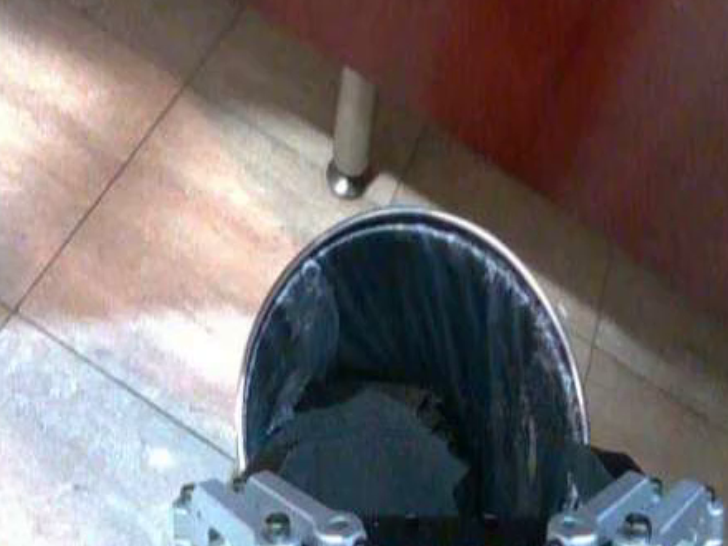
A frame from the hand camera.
From where this photo was taken, how far away is pixel x=692, y=341 (cm)? A rough figure will do.
Answer: 71
How far away does pixel x=685, y=25 sit from the point where this was shot (cm)? A rough figure will do.
Answer: 36
Please tell me the depth of pixel x=75, y=368 as seen from the camera. In cm, please. A rough figure will do.
Answer: 58
How far from pixel x=634, y=225 is pixel x=27, y=469 (cm)? A rough figure will do.
Answer: 60
